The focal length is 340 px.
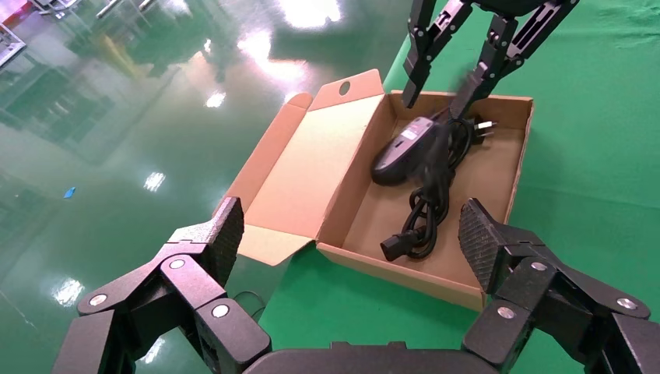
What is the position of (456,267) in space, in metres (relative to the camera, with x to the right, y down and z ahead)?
(0.137, 0.084, 0.369)

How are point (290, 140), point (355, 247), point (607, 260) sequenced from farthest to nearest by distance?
point (290, 140) → point (355, 247) → point (607, 260)

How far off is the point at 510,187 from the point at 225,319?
0.386 metres

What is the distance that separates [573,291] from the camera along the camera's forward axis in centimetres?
10.0

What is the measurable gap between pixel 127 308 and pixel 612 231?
0.414 m

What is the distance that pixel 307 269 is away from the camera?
43.0cm

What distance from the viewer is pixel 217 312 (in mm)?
88

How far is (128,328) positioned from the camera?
0.095 m

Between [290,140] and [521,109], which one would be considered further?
[290,140]

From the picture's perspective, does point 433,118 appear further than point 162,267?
Yes

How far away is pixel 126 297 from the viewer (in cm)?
9.4

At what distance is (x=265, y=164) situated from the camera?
54.3cm

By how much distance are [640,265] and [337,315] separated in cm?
30.0

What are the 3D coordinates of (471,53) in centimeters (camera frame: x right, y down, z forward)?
(21.7, -21.3, 52.1)

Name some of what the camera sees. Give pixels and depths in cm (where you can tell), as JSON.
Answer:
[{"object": "bunched black power cord", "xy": [426, 204]}, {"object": "black mouse", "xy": [398, 153], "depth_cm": 42.4}]

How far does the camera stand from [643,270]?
1.018 ft

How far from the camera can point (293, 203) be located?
1.577 ft
